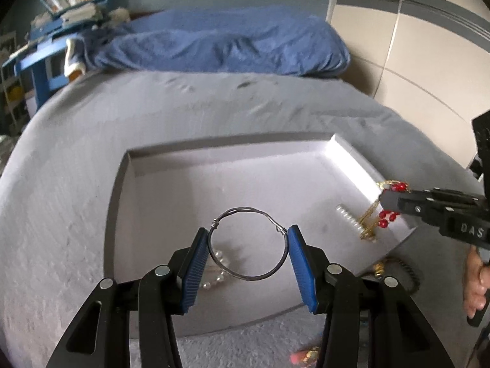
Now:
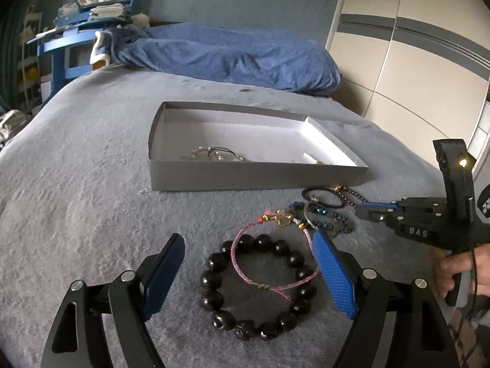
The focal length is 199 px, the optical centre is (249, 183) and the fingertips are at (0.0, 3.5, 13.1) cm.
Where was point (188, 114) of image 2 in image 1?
[166, 160]
